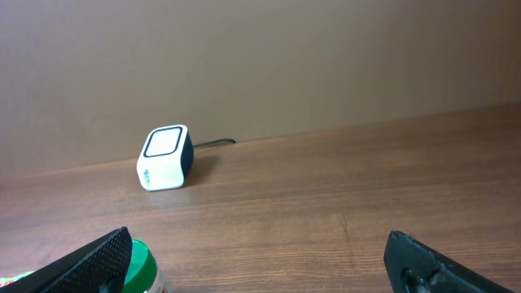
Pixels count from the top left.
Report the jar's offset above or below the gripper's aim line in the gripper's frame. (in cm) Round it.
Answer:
down by 13
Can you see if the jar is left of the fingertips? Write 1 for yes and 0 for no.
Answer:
1
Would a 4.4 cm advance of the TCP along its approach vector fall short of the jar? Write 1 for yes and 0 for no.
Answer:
1
